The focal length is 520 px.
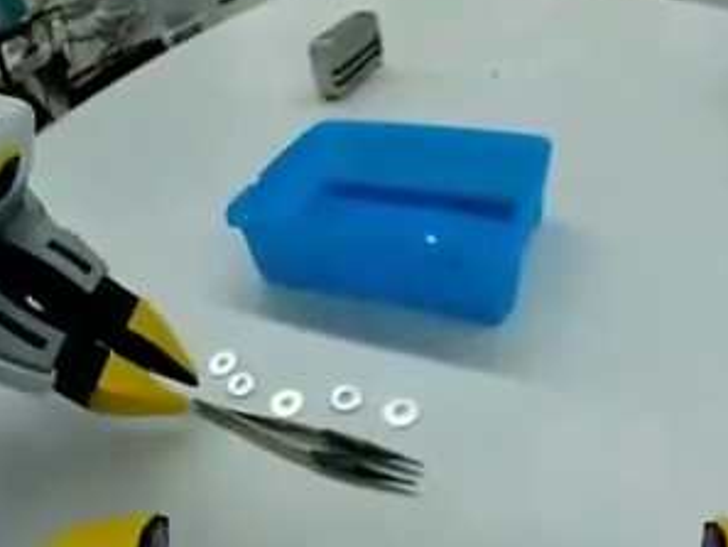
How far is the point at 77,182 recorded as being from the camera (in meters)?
0.513

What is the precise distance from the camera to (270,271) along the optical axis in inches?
12.42

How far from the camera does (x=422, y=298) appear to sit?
27.3cm

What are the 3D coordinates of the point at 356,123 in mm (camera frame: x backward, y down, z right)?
(-354, -105, -7)

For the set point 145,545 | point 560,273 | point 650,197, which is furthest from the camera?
point 650,197

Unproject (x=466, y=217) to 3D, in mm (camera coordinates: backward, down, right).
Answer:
(-336, -37, 68)

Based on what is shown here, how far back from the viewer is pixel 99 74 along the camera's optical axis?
202.5 centimetres

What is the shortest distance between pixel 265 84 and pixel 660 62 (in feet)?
1.599

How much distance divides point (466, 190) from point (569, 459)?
0.198 m

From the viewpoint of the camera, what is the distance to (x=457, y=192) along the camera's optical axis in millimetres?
346

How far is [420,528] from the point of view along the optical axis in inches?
7.57

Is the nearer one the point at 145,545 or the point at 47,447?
the point at 145,545

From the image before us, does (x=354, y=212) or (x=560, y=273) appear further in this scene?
(x=354, y=212)

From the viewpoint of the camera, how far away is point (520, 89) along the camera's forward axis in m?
0.485

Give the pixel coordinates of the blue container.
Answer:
[388, 199]

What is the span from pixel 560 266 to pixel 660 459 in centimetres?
13.4

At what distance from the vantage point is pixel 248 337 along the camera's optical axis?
292mm

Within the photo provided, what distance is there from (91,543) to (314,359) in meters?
0.186
